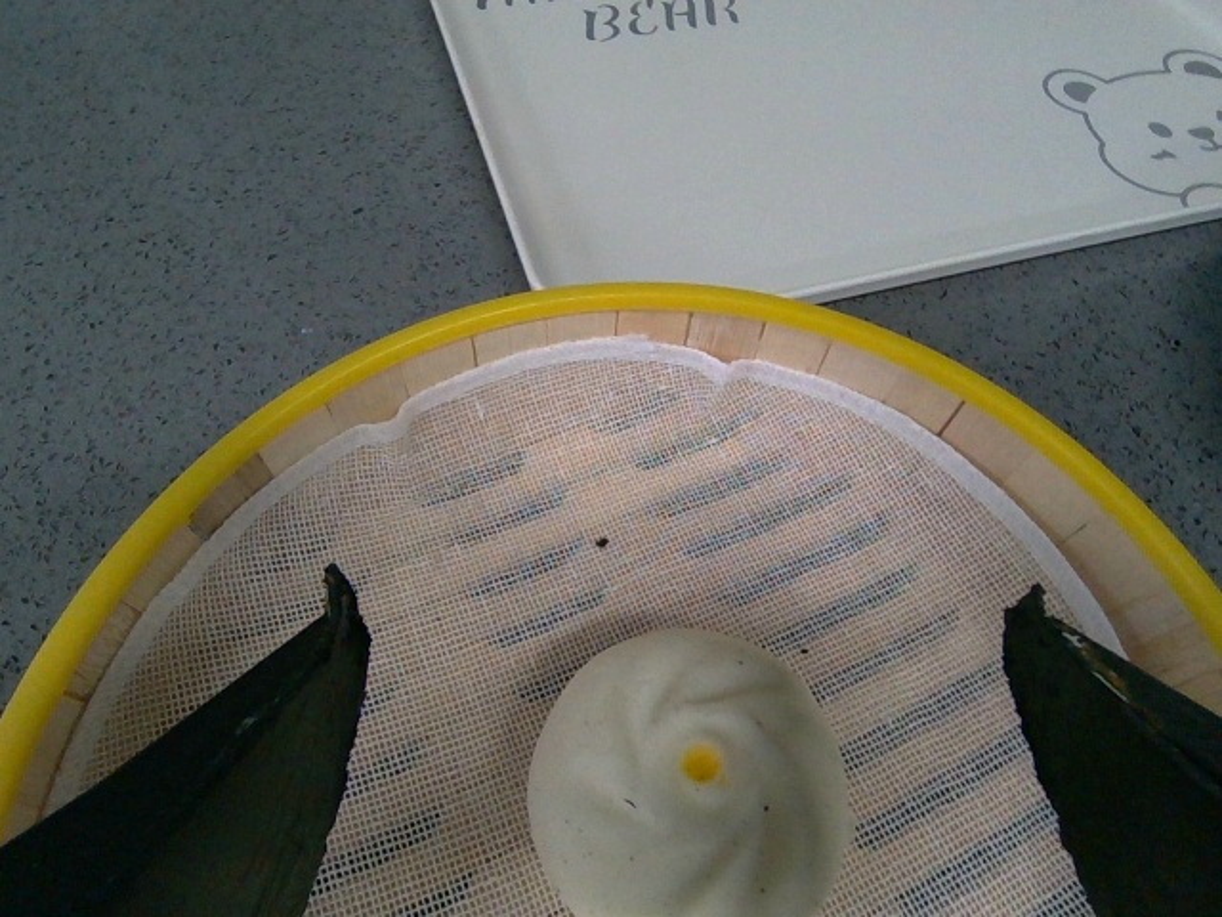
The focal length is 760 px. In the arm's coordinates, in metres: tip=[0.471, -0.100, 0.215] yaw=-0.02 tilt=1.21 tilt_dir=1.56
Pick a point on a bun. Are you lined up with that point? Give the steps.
Bun: at (690, 799)
Going straight down, the gripper lands at: (665, 722)
Offset right in the image: about 0.003 m
Offset up in the image: about -0.012 m
Image right, in the arm's axes = (cos(yaw), sin(yaw)) = (cos(-0.02), sin(-0.02)) = (1.000, -0.020)
Image up, in the arm's axes = (-sin(yaw), cos(yaw)) = (0.020, 1.000)
Move = offset right * image right + offset up * image up = 0.003 * (1.000, -0.020) + (-0.012) * (0.020, 1.000) = (0.003, -0.012) m
New position = tip + move = (0.471, -0.100) + (0.003, -0.012) = (0.474, -0.112) m
Length of the move = sqrt(0.003^2 + (-0.012)^2) = 0.012 m
Lined up (within 0.02 m)? 0.012 < 0.02, so yes
